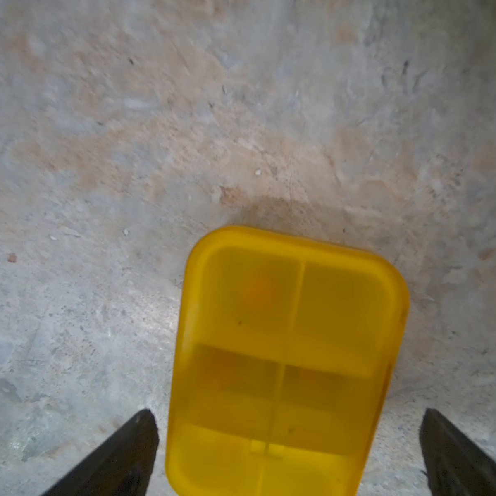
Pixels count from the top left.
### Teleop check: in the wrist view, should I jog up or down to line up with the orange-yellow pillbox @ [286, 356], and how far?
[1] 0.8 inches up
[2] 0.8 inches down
1

